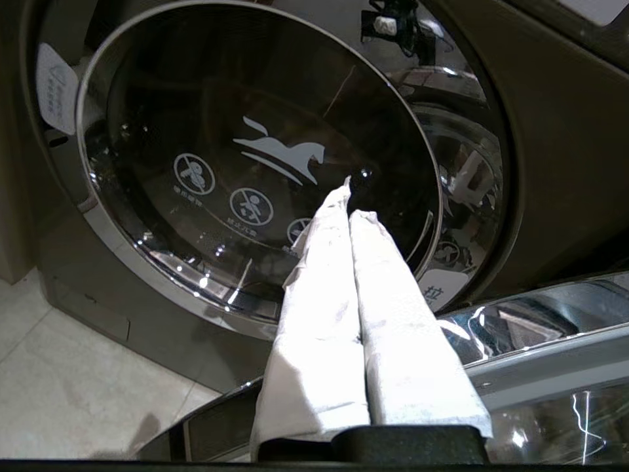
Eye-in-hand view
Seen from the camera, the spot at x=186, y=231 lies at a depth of 22.1 inches.
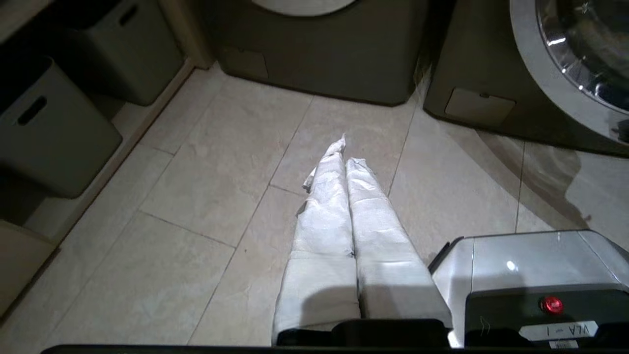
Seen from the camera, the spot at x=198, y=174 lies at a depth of 39.6 inches.
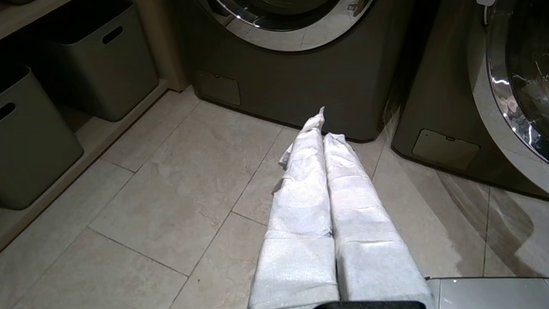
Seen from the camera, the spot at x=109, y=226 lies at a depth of 37.8 inches.
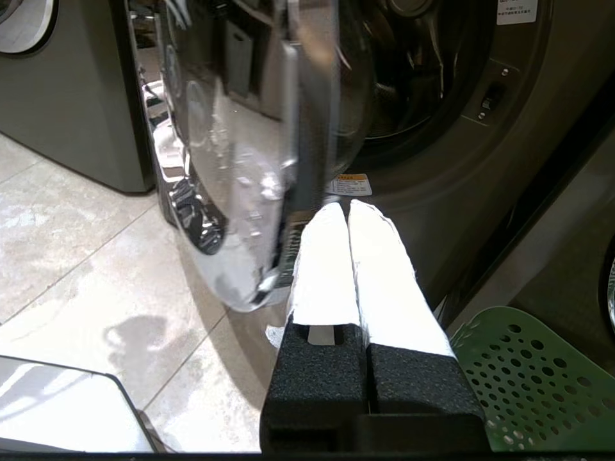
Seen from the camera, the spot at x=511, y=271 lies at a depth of 24.5 inches.
